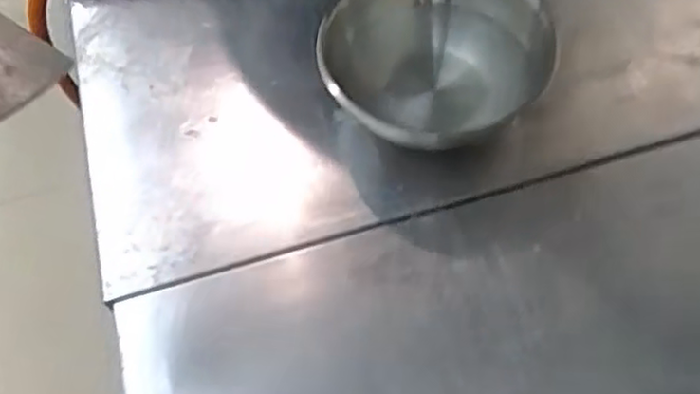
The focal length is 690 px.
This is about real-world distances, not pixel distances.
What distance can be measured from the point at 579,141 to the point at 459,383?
24.3 cm

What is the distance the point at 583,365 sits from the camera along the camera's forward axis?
500 millimetres

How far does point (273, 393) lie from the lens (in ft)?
1.706

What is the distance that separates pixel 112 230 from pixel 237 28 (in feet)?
0.795

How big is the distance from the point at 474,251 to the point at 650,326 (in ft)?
0.460

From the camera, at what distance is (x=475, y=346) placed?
0.513m

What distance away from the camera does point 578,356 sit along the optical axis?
0.504 metres

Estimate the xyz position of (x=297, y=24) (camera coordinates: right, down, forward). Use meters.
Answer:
(-0.052, -0.171, 0.680)

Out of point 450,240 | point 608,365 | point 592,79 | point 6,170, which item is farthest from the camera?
point 6,170

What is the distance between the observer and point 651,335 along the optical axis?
51.2cm

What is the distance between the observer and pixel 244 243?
0.571 m

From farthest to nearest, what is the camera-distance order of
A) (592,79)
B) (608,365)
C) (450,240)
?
(592,79)
(450,240)
(608,365)

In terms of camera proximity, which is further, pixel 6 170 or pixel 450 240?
pixel 6 170

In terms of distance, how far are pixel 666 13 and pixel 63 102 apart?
1.314 m

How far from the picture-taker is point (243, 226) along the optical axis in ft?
1.906

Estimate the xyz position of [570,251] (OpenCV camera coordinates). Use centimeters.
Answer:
(17.7, 4.3, 55.2)

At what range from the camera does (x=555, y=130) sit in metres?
0.609

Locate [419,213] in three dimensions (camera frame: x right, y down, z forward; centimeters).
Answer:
(5.8, 1.3, 57.6)

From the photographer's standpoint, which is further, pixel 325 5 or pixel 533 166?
pixel 325 5

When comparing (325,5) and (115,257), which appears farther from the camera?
(325,5)

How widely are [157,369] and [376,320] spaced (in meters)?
0.170

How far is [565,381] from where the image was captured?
497mm

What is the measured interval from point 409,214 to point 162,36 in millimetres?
315
